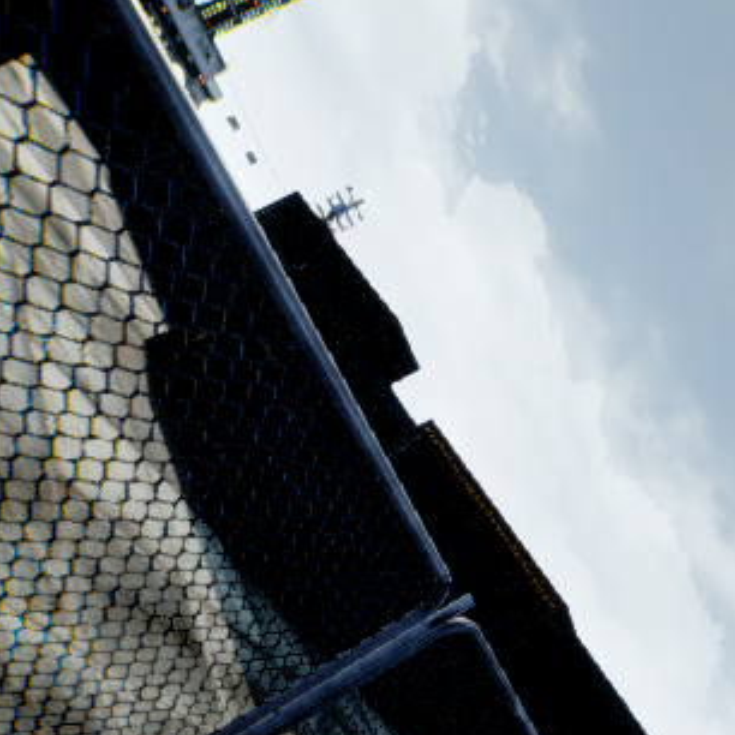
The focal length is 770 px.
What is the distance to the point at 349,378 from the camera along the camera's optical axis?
1189 cm

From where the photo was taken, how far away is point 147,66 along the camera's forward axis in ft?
6.34

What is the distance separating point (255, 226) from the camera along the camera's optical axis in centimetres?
221

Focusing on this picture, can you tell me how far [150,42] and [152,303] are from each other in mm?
16722

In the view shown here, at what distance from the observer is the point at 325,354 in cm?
251

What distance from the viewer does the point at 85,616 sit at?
5.44m

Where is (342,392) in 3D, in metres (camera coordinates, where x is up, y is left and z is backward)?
(-0.11, 0.05, -2.61)

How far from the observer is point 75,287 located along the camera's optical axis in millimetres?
11695

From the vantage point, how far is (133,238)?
2218 cm

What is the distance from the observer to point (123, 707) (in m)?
5.09

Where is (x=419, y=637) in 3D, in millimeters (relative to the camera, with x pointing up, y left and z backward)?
(-1314, -266, -3560)

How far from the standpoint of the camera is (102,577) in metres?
6.12

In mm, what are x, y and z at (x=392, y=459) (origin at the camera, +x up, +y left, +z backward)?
(-1333, -435, -10523)
